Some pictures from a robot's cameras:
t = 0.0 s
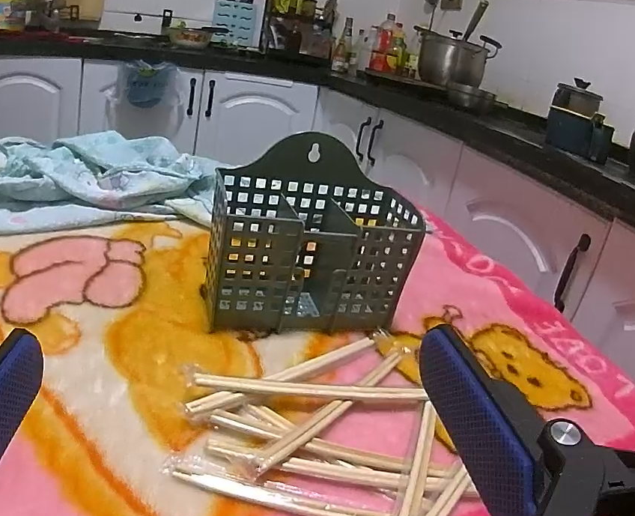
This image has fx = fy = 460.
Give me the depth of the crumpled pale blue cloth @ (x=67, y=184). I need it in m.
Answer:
0.514 m
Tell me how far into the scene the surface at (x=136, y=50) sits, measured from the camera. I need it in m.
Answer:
1.304 m
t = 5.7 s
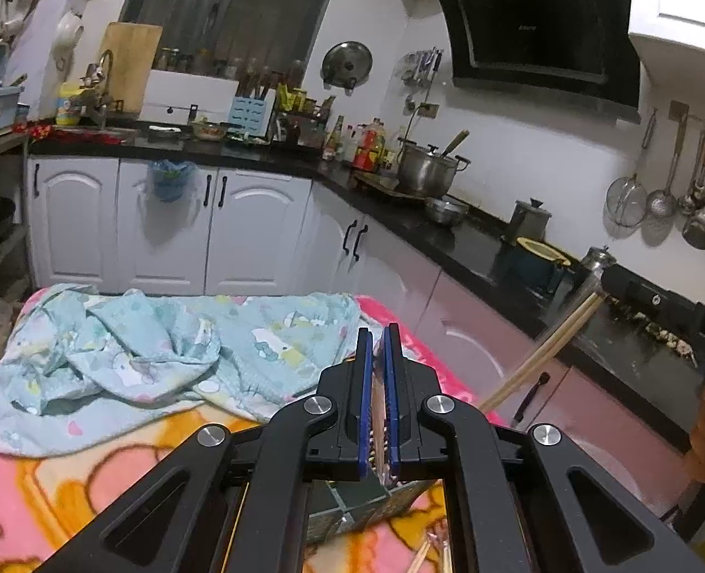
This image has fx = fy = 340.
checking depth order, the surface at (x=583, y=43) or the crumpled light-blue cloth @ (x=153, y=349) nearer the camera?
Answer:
the crumpled light-blue cloth @ (x=153, y=349)
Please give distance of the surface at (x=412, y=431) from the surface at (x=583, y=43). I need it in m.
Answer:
1.238 m
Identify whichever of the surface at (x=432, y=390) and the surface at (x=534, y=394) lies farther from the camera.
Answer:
the surface at (x=534, y=394)
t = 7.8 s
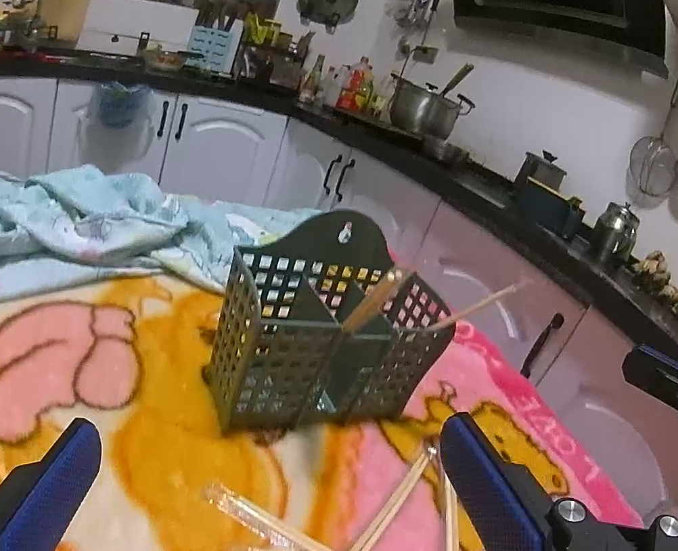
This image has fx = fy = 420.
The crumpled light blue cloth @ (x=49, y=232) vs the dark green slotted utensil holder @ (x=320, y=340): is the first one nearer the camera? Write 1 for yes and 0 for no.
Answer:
0
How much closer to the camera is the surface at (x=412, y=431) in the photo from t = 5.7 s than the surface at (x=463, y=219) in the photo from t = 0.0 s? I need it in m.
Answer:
0.818 m
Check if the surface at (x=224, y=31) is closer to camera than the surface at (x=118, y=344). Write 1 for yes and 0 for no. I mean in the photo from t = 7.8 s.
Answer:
0
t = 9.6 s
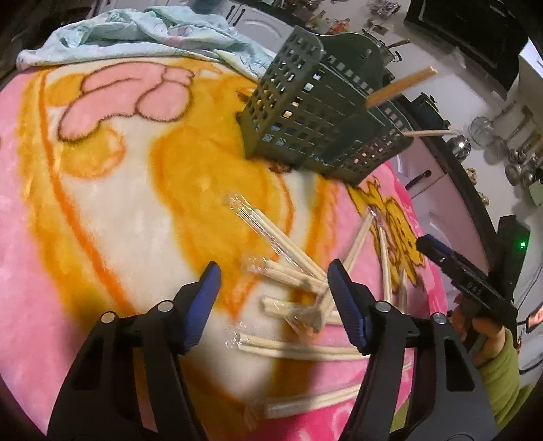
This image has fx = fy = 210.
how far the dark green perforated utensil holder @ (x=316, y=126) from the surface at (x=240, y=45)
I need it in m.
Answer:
0.298 m
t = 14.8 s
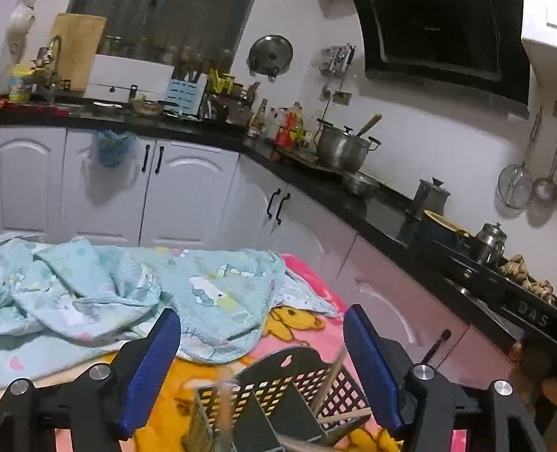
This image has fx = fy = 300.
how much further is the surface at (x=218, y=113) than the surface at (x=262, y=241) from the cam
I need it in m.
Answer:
0.494 m
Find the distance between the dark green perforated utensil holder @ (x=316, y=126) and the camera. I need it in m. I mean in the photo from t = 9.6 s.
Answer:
0.172 m
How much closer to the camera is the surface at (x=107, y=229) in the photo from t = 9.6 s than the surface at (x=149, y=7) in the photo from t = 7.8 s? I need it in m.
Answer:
1.345 m
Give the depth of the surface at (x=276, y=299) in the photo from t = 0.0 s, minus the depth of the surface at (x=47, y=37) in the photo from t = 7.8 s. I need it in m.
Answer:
-0.838 m
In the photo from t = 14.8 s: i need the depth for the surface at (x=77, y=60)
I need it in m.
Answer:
1.191 m
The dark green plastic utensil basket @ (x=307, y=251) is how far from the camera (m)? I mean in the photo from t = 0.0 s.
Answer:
0.388 m
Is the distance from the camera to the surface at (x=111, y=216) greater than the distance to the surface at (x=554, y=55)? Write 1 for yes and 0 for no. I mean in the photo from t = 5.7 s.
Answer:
1
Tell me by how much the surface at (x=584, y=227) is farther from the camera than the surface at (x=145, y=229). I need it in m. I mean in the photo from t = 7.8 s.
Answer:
0.637 m
